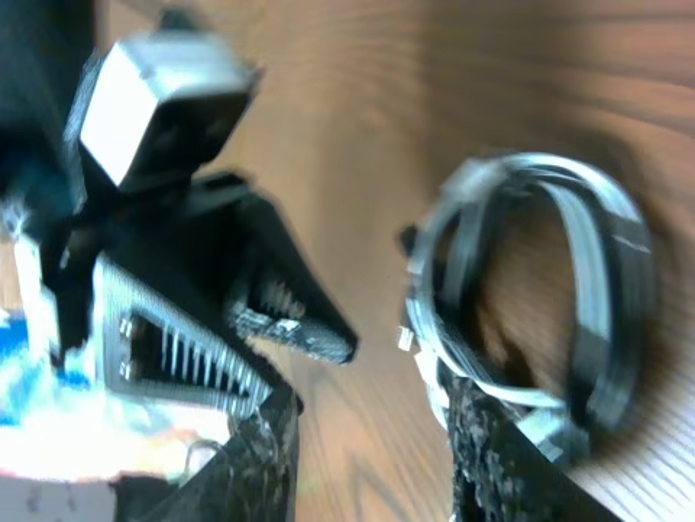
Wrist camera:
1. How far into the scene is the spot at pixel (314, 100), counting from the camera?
Approximately 45.4 centimeters
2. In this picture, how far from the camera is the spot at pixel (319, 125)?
Approximately 43.4 centimeters
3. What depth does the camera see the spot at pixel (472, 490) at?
Approximately 7.6 centimeters
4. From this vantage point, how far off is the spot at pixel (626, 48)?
Approximately 14.5 centimeters
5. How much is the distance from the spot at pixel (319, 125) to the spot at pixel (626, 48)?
Approximately 31.6 centimeters
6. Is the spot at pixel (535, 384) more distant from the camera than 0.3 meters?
No
